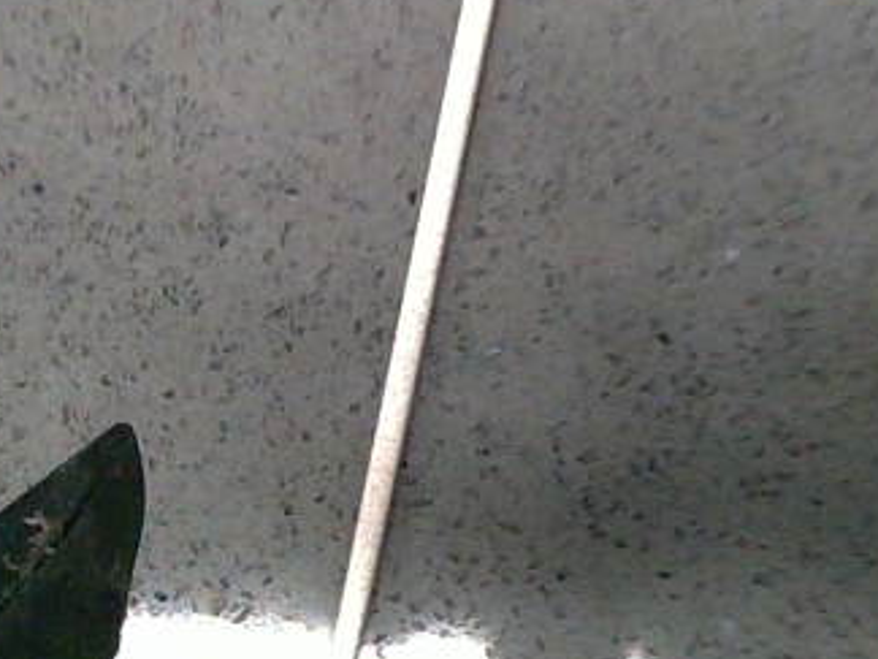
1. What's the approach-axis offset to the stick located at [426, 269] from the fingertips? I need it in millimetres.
114
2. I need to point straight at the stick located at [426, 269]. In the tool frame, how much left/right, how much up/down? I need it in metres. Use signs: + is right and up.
-0.02, -0.05
